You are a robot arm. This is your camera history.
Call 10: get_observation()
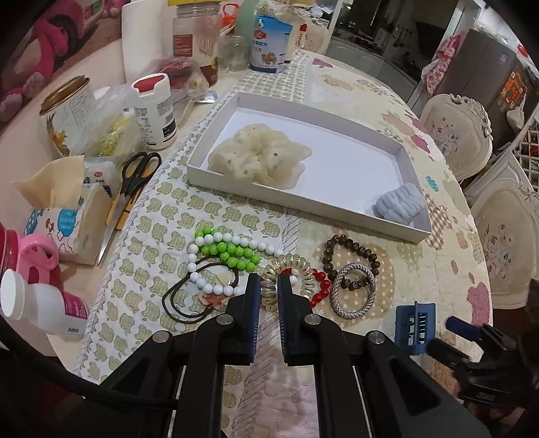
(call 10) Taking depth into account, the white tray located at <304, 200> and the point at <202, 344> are 0.182 m apart.
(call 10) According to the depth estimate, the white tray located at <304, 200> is 0.219 m from the camera.
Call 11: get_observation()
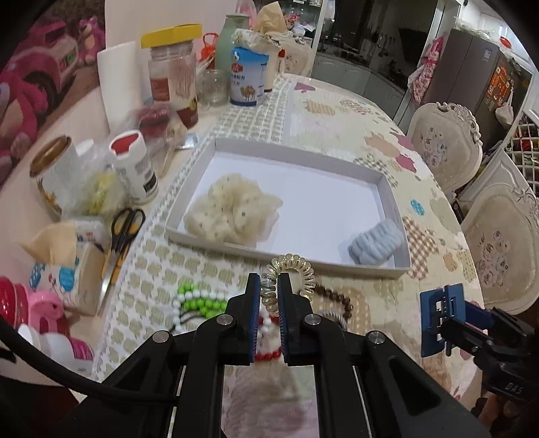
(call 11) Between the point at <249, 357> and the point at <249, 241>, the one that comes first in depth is the point at <249, 357>.
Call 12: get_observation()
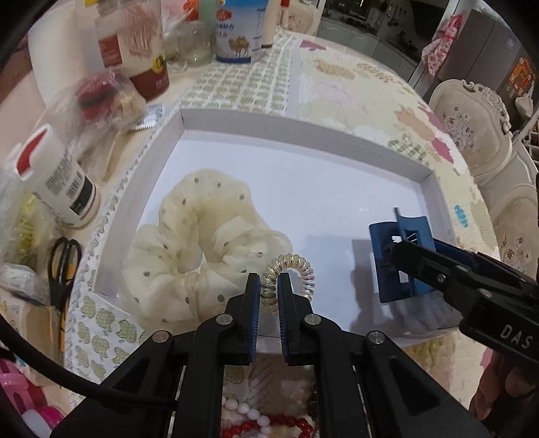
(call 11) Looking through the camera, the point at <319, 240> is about 0.284 m away.
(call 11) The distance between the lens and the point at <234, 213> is 0.244 m.
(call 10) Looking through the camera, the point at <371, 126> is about 0.399 m away.
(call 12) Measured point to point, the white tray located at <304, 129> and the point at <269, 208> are 0.101 m apart.
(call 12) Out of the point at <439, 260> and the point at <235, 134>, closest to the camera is the point at <439, 260>.
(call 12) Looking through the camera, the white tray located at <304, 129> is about 0.209 m away.
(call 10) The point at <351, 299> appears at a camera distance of 0.203 m.
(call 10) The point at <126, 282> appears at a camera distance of 0.169 m.
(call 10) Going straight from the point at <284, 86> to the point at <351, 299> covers 0.482 m.
